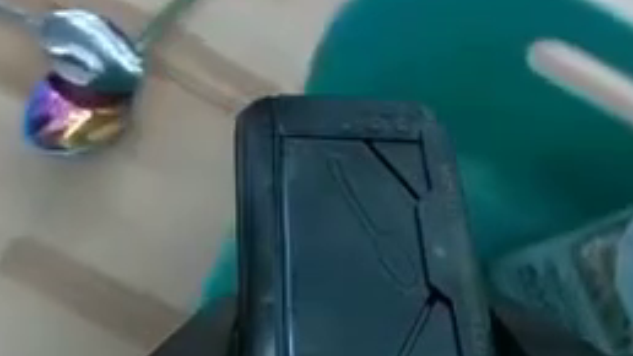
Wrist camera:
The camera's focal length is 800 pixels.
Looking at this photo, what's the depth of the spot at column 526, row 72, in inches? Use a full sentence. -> The spot at column 526, row 72 appears at a camera distance of 10.6 in.
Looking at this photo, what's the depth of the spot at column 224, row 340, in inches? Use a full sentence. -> The spot at column 224, row 340 appears at a camera distance of 3.5 in.
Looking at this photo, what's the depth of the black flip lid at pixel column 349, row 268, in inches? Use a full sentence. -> The black flip lid at pixel column 349, row 268 appears at a camera distance of 3.6 in.
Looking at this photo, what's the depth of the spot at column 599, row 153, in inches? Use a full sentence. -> The spot at column 599, row 153 appears at a camera distance of 11.6 in.
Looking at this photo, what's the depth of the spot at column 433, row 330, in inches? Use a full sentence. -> The spot at column 433, row 330 appears at a camera distance of 3.5 in.
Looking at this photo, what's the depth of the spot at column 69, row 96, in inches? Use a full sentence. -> The spot at column 69, row 96 appears at a camera distance of 12.1 in.
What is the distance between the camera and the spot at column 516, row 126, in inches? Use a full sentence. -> In camera coordinates, the spot at column 516, row 126 has a depth of 11.8 in.
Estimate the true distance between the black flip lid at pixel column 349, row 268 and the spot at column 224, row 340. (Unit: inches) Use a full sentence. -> The distance separating the black flip lid at pixel column 349, row 268 and the spot at column 224, row 340 is roughly 0.6 in.
